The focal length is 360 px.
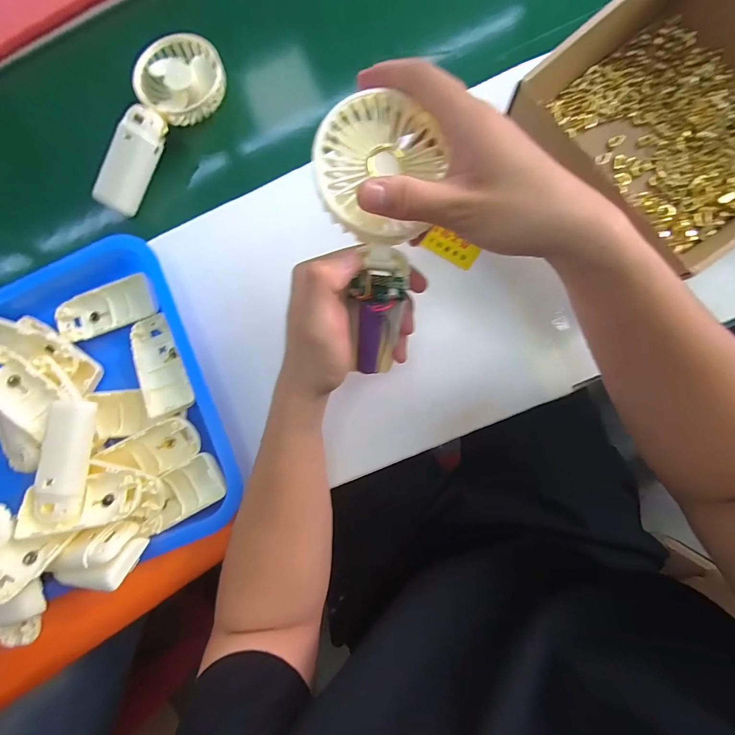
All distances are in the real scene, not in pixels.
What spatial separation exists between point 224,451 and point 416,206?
0.894 ft

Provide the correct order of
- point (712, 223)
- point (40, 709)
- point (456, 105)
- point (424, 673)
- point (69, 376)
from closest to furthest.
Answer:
point (456, 105) < point (424, 673) < point (712, 223) < point (69, 376) < point (40, 709)

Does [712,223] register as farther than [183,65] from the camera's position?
No

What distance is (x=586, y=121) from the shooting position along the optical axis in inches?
13.32

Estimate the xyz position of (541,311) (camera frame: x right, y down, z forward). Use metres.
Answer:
(0.164, -0.053, 0.340)

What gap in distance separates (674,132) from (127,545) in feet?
2.013

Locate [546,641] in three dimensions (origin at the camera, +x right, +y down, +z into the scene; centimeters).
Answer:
(12.3, 18.8, 24.9)

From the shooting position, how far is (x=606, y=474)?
1.488 ft

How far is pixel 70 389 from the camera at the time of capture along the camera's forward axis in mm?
348

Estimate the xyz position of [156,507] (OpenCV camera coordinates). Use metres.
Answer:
(-0.191, 0.127, 0.328)

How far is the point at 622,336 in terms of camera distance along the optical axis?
0.238 metres

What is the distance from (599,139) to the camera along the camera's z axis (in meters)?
0.341

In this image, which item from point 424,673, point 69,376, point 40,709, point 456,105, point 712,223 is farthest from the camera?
point 40,709

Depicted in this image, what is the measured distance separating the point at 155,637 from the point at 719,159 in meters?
1.025

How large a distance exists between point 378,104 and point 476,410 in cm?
26.4

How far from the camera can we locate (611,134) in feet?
1.121

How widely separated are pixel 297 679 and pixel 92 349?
37.3 cm

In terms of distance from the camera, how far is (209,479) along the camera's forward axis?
1.102ft

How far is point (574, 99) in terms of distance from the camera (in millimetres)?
342

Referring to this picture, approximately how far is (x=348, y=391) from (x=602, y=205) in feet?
0.811

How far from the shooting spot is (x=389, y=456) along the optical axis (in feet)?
1.172

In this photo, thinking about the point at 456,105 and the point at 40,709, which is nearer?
the point at 456,105
